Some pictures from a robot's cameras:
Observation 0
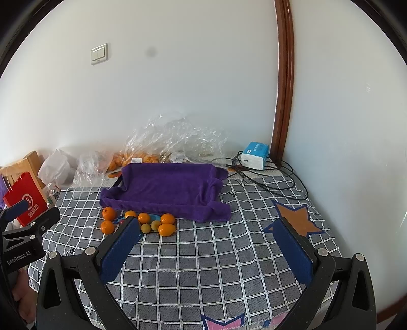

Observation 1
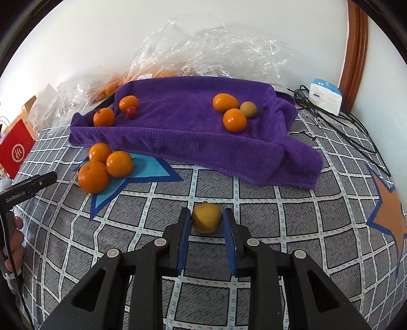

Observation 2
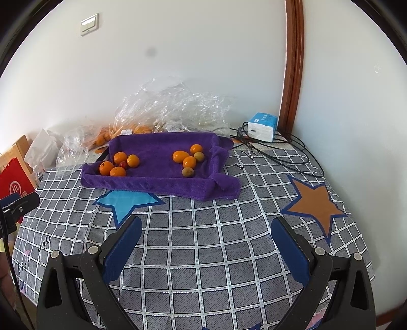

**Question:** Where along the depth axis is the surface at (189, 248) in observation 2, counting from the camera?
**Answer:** 23 centimeters

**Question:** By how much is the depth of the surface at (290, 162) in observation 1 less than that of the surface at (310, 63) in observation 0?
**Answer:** 24 centimeters

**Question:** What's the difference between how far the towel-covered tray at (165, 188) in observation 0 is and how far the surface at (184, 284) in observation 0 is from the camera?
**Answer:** 25 centimeters

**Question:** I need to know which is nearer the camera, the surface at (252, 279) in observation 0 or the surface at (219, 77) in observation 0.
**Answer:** the surface at (252, 279) in observation 0

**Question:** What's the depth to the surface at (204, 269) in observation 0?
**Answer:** 28 centimeters

